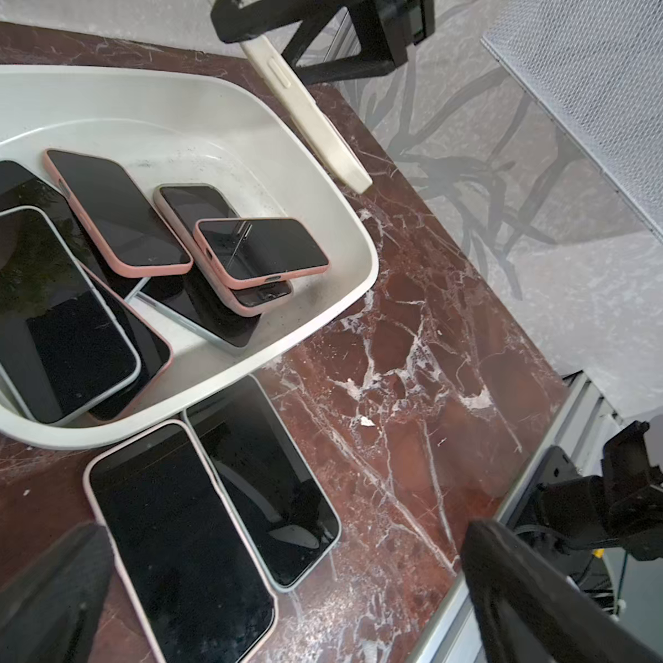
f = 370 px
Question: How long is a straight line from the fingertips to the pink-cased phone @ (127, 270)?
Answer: 0.242 meters

